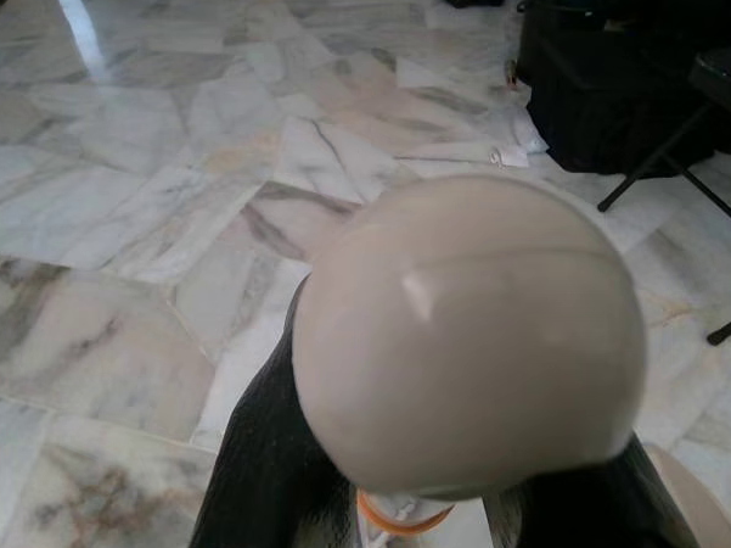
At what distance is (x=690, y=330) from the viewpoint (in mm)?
942

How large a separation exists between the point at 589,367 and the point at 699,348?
105.3 cm

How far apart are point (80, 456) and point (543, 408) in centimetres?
93.2

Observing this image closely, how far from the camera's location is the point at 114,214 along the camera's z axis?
3.928ft

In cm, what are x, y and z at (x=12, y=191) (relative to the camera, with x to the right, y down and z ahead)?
(-89.0, -20.7, 125.9)

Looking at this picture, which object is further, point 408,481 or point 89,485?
point 89,485

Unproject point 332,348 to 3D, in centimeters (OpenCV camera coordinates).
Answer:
(-0.4, 1.0, 6.5)

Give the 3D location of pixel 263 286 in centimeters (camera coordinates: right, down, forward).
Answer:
(-21.2, 2.6, 103.8)

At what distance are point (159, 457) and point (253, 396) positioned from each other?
84.5 centimetres

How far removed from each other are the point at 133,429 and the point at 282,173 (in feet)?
2.356

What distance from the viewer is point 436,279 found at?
0.199 ft

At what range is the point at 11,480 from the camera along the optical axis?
78.5cm

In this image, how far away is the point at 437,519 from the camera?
0.107 meters

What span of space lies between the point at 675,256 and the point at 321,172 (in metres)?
0.862

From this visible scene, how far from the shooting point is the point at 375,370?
61 mm

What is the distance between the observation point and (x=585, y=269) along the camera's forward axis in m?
0.064

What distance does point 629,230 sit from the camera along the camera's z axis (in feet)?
3.714

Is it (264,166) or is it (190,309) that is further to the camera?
(264,166)

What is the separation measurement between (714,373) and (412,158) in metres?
0.836

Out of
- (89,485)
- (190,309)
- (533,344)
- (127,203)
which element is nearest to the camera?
(533,344)

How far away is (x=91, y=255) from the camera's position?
1.106 metres

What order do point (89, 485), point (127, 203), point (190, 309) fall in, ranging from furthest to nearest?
point (127, 203) > point (190, 309) > point (89, 485)

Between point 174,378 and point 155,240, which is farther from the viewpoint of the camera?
point 155,240
